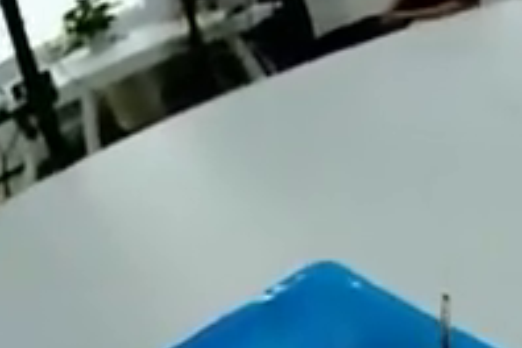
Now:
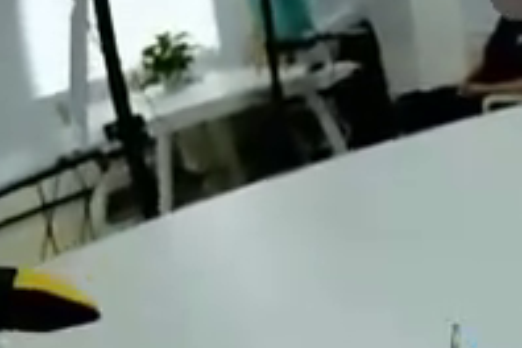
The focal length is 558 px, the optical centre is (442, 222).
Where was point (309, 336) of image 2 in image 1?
[195, 263]
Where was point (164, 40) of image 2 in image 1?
[85, 3]
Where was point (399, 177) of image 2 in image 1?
[304, 98]
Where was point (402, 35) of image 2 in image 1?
out of view
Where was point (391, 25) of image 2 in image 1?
out of view
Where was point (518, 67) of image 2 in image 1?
out of view
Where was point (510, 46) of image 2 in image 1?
out of view
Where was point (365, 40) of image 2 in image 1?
out of view
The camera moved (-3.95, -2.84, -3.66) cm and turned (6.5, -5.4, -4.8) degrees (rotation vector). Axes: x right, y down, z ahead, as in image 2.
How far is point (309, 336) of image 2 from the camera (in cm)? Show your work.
Match in image 1: (195, 263)
Lens distortion: too large to triangulate
Depth: about 39.9 cm
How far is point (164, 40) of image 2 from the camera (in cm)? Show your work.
Match in image 1: (85, 3)
Lens distortion: too large to triangulate
Depth: about 268.3 cm
